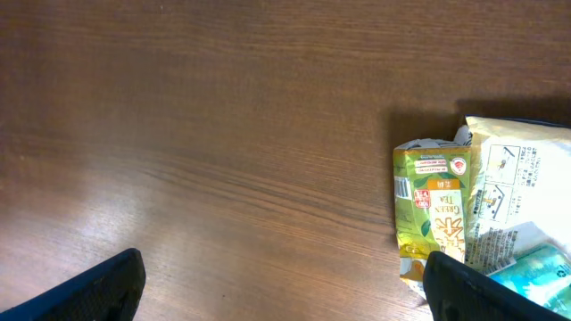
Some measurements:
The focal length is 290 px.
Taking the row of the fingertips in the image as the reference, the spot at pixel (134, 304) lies below it.
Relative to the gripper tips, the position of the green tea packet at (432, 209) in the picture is higher.
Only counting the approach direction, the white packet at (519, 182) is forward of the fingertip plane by 12.9 centimetres.
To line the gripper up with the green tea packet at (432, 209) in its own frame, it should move 12.1 centimetres to the right and 6.4 centimetres down.
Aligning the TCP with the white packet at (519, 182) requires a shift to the right.
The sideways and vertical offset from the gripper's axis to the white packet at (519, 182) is 18.7 centimetres to the right and 4.0 centimetres down.
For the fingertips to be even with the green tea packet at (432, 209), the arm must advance 12.6 centimetres.
